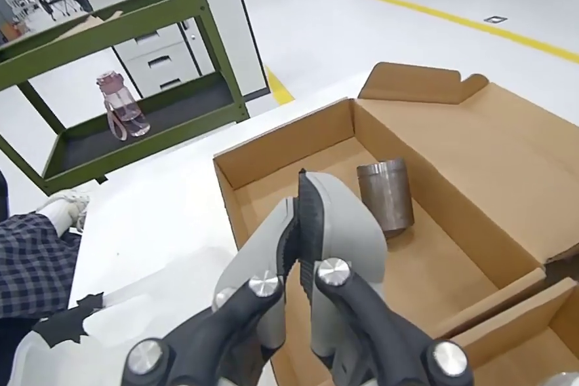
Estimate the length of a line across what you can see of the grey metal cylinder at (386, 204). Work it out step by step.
Physical size ≈ 7.9 cm
Endpoints: (380, 162), (392, 236)
Size in pixels = sqrt((392 - 380)^2 + (236 - 162)^2) = 75 px
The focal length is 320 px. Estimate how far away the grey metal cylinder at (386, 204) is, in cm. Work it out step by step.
Depth = focal length * physical size / size in pixels = 320 * 7.9 / 75 = 33.7 cm
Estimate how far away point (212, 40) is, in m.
0.838
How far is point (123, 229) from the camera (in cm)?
47.6
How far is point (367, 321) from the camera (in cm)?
7.7
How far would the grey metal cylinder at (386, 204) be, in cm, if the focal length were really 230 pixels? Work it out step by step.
Depth = focal length * physical size / size in pixels = 230 * 7.9 / 75 = 24.2 cm
